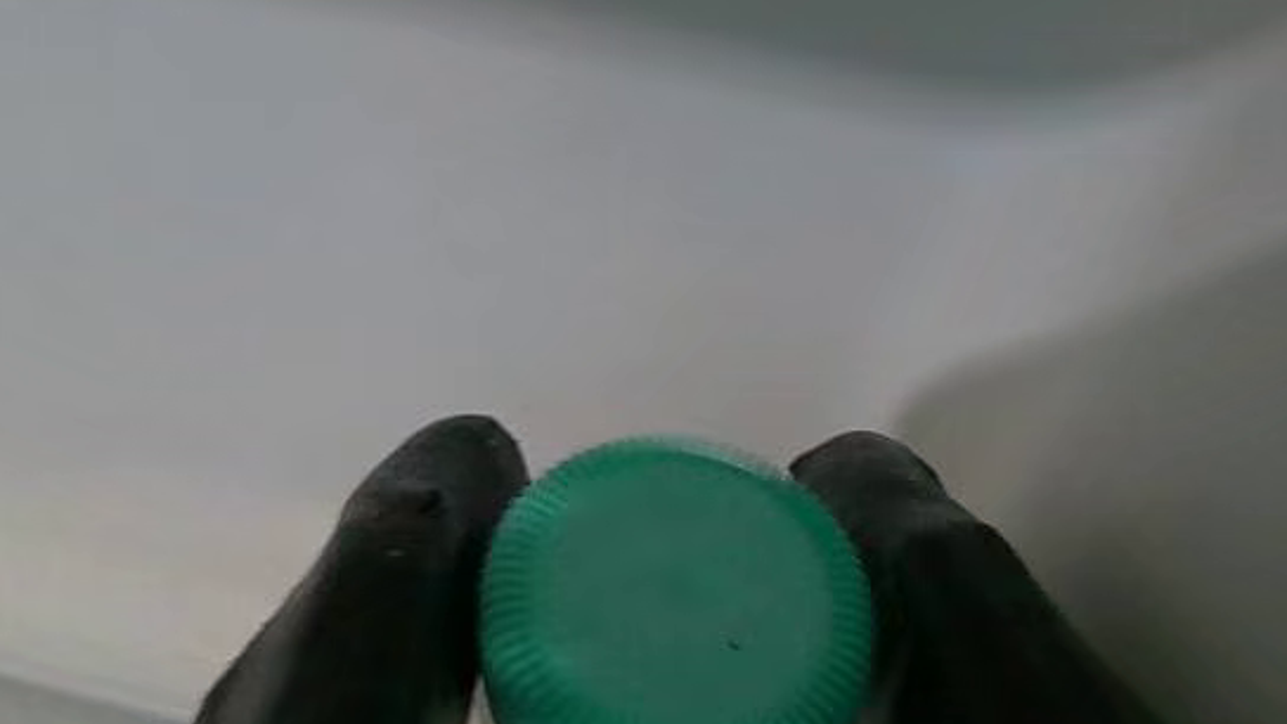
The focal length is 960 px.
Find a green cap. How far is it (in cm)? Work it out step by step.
Location: (680, 621)
Edge pixels: (483, 642), (869, 642)
Size in pixels = 869 - 483 = 386 px
Real size: about 3.0 cm
Depth = focal length * real size / size in pixels = 960 * 3.0 / 386 = 7.5 cm
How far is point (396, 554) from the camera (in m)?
0.073
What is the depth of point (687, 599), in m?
0.076
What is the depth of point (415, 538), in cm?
7.5
